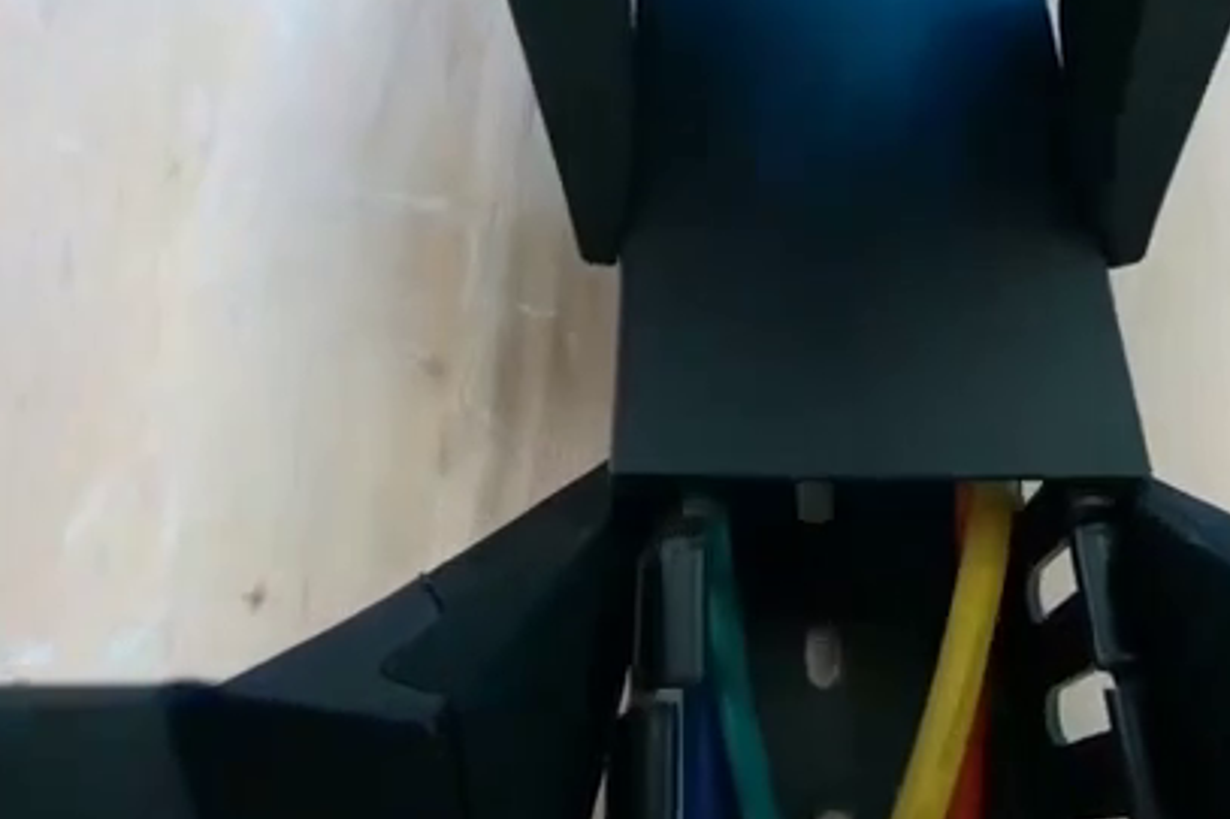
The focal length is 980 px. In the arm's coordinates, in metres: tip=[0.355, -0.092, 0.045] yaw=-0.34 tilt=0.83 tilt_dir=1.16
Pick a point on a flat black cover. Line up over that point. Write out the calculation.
Flat black cover: at (865, 339)
Going straight down, the gripper lands at: (855, 519)
Gap right in the image ≈ -0.001 m
Gap up in the image ≈ 0.011 m
Image right, in the arm's axes = (cos(yaw), sin(yaw)) = (cos(-0.34), sin(-0.34)) = (0.943, -0.333)
Image up, in the arm's axes = (-sin(yaw), cos(yaw)) = (0.333, 0.943)
Move = gap right * image right + gap up * image up = -0.001 * (0.943, -0.333) + 0.011 * (0.333, 0.943) = (0.003, 0.011) m
Goal = tip + move = (0.355, -0.092) + (0.003, 0.011) = (0.358, -0.081) m
Distance to move = sqrt(0.003^2 + 0.011^2) = 0.011 m
Lined up already (within 0.02 m)? 0.011 < 0.02, so yes
